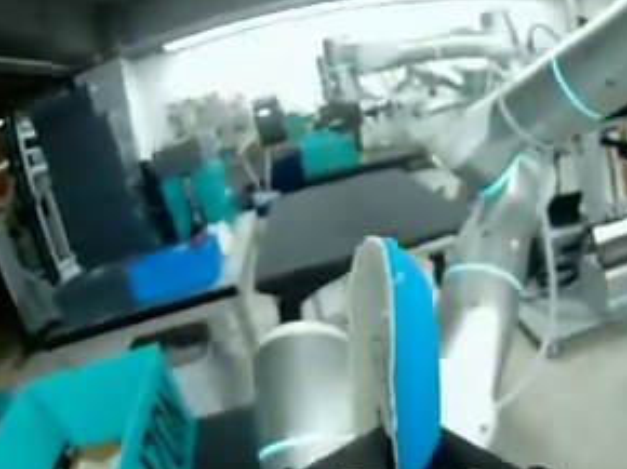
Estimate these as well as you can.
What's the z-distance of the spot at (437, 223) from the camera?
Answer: Maybe 1.35 m.
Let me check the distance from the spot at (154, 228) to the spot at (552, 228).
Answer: 1.87 m
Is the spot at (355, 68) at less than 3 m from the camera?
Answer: Yes
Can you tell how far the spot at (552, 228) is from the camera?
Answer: I'd estimate 2.08 m.
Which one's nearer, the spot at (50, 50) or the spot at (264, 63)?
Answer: The spot at (50, 50) is nearer.
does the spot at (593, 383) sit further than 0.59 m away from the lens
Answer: Yes
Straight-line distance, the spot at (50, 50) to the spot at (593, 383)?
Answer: About 5.00 m, straight-line.
